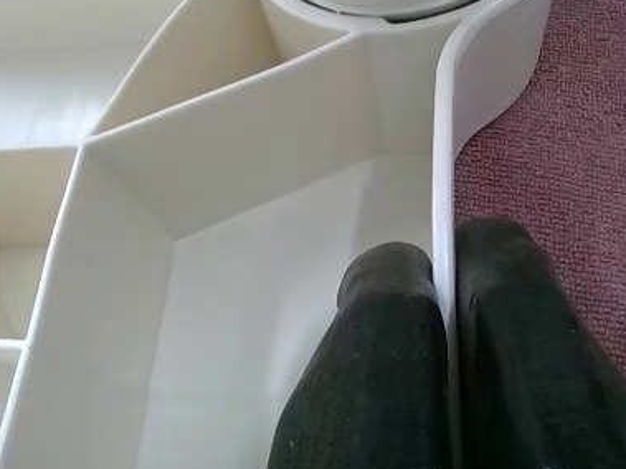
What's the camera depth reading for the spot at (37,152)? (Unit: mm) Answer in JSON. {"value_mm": 131}
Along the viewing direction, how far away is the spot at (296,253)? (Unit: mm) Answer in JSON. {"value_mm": 143}
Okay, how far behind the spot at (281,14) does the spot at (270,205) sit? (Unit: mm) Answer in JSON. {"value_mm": 28}
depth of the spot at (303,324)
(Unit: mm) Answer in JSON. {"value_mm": 136}
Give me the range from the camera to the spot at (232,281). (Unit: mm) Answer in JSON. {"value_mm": 144}
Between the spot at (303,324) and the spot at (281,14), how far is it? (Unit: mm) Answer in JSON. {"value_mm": 60}
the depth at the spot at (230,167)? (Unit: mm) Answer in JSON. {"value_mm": 136}
